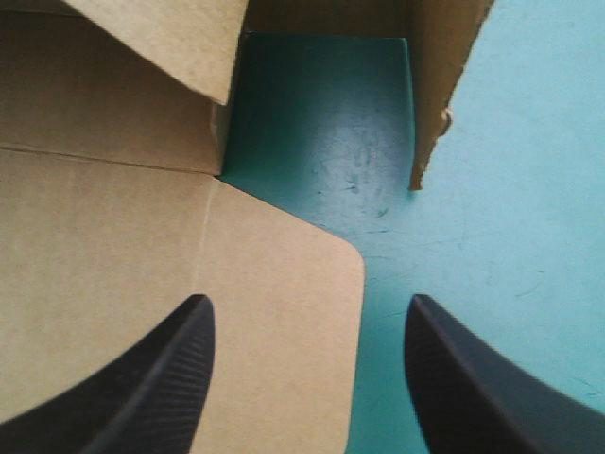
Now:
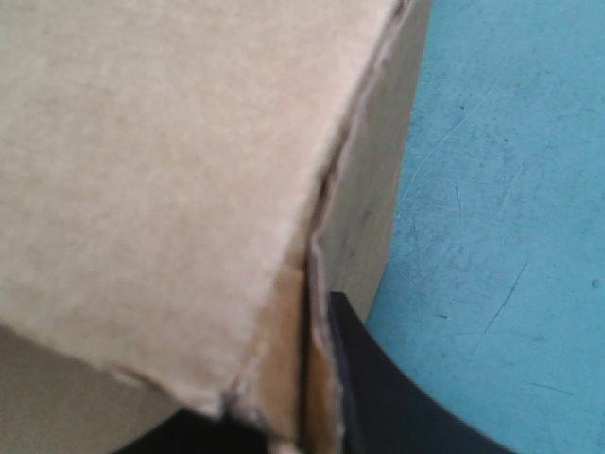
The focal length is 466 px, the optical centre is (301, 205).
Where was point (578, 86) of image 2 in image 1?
out of view
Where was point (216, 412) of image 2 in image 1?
on the gripper
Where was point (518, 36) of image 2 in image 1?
out of view
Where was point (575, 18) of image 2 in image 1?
out of view
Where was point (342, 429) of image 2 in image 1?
on the gripper
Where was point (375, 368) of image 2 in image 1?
on the gripper
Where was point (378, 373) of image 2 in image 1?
on the gripper
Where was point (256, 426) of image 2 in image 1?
on the gripper
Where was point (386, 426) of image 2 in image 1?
on the gripper
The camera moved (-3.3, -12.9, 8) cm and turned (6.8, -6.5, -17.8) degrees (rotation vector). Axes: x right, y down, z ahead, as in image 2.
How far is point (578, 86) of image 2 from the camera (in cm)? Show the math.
In image 1: out of view, so can't triangulate
Estimated depth ≈ 26.5 cm
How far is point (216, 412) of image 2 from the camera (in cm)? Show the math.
In image 1: it moves with the camera, so can't triangulate
Estimated depth ≈ 6.8 cm
